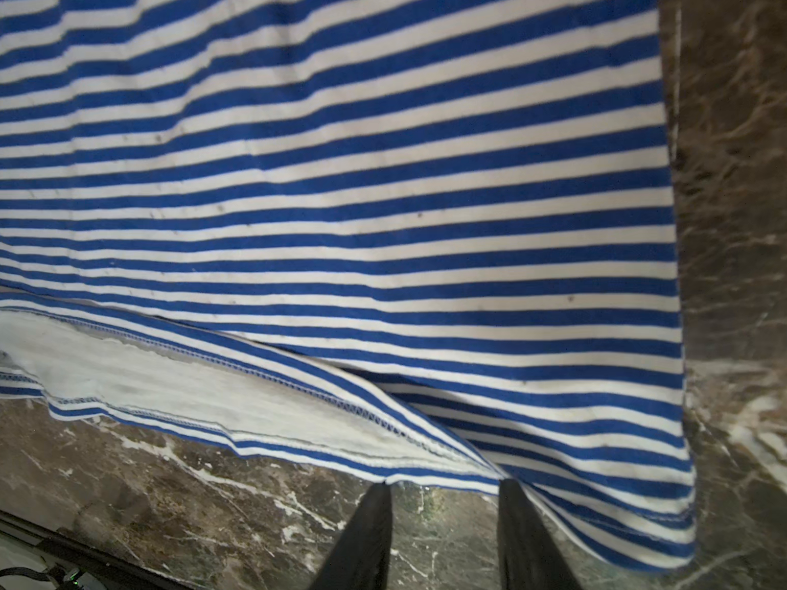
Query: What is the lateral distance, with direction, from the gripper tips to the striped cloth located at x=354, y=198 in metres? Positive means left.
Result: +0.032
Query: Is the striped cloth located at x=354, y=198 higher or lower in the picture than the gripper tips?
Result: higher
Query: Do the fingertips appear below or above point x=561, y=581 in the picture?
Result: above
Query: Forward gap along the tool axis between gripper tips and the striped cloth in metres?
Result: 0.059
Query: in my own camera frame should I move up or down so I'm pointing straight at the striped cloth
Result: up
